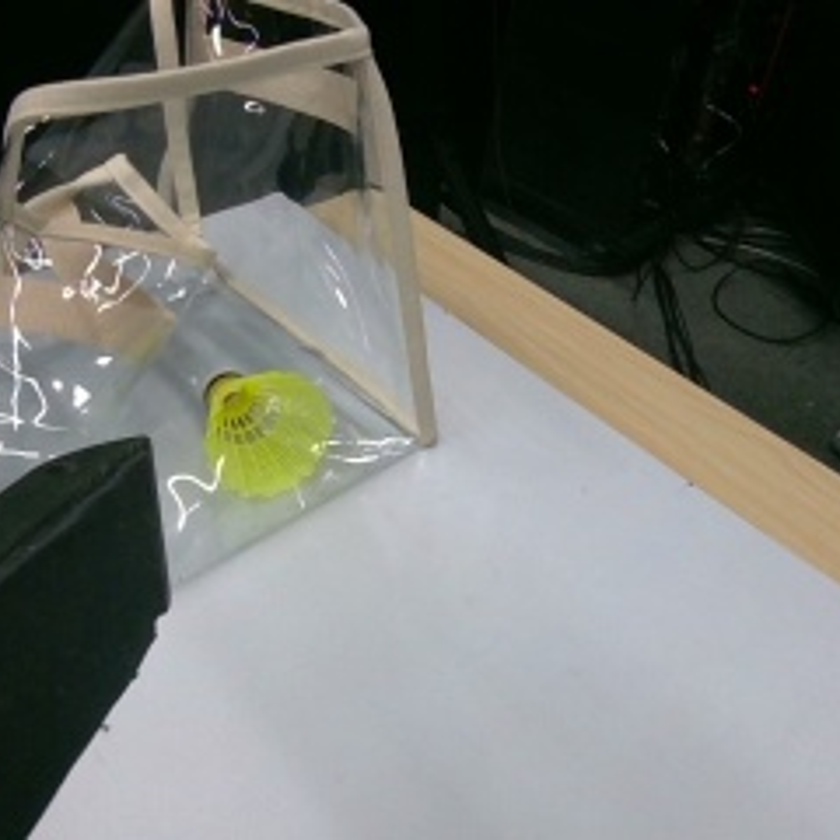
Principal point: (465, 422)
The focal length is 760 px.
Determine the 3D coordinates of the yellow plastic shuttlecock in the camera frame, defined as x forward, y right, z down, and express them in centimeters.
(39.2, -10.0, -0.3)

